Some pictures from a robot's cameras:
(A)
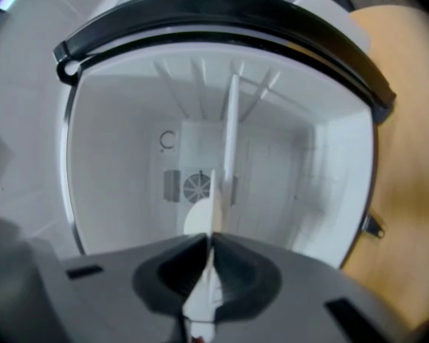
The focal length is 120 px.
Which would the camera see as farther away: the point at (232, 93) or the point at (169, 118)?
The point at (169, 118) is the farther one.
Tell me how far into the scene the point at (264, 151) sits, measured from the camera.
That's 28.8cm.
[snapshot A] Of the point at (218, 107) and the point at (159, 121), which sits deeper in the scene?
The point at (159, 121) is deeper.
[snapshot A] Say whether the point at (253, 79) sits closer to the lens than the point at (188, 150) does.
yes
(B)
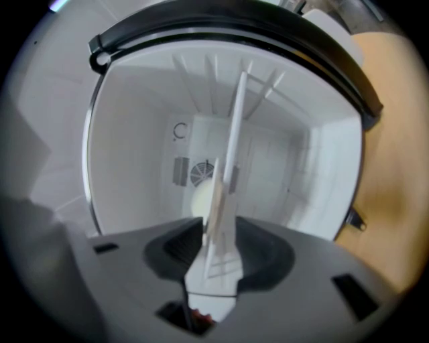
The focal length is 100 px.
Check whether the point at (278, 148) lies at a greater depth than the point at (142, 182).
yes
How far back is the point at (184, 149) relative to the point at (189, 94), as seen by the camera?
About 11.9cm.
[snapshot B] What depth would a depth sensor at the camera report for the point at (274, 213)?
Close to 28.6cm.
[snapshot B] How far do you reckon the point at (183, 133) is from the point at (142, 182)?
roughly 16.8cm
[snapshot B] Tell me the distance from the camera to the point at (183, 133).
It's 27.1cm away.
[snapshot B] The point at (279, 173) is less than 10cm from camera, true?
no
